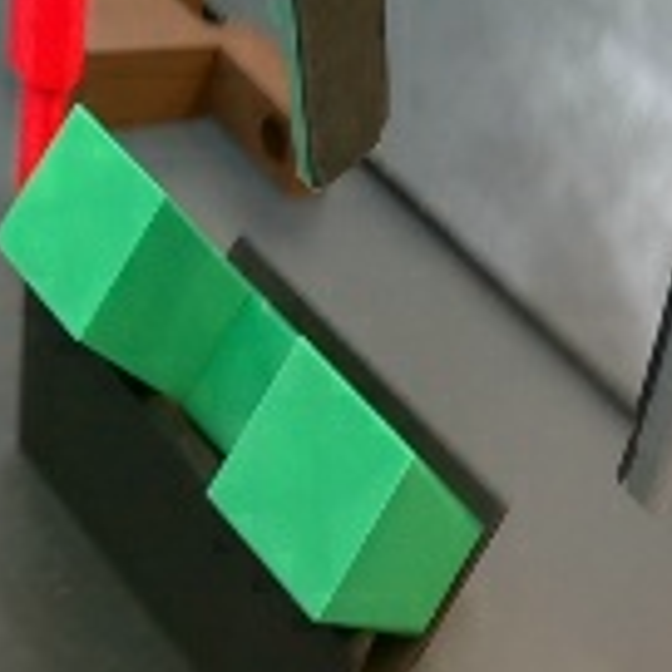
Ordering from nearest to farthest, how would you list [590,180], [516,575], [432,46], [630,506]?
[516,575], [630,506], [590,180], [432,46]

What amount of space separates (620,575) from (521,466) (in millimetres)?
52

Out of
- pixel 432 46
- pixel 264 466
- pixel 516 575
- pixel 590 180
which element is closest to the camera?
pixel 264 466

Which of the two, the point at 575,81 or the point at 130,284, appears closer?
the point at 130,284

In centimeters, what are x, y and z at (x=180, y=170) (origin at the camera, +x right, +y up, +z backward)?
(-7.0, 5.6, -37.4)

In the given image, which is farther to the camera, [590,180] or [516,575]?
[590,180]

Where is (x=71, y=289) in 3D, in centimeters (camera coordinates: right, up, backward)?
(-5.6, 0.7, -17.5)

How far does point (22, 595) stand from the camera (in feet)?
0.697

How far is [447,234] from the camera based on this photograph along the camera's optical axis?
0.409 m

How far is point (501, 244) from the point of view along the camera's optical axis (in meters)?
0.398

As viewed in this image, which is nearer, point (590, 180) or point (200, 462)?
point (200, 462)

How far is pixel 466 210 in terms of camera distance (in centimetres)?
40.9

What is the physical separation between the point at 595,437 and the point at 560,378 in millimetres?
33

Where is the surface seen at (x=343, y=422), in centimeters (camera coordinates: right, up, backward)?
(0.2, -1.3, -14.9)

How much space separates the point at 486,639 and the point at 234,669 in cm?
9.1

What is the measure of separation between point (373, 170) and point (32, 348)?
242 mm

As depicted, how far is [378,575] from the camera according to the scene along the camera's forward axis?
0.161 metres

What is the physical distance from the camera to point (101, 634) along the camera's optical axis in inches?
8.32

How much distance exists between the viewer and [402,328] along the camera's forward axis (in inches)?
13.73

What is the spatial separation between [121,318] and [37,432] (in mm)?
71

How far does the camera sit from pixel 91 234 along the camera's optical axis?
0.579 feet

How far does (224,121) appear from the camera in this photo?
40.9 centimetres

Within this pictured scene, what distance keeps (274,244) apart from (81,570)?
0.165 m
